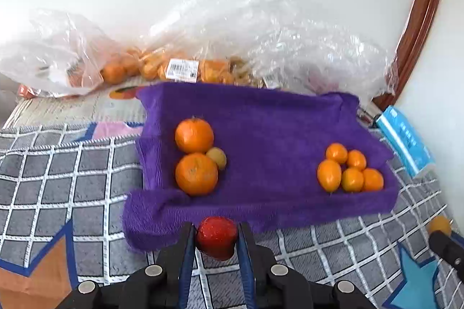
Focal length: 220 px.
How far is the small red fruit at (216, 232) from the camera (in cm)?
11.5
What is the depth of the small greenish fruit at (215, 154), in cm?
23.9
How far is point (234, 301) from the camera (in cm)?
16.1
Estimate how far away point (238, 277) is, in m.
0.17
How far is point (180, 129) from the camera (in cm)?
23.0
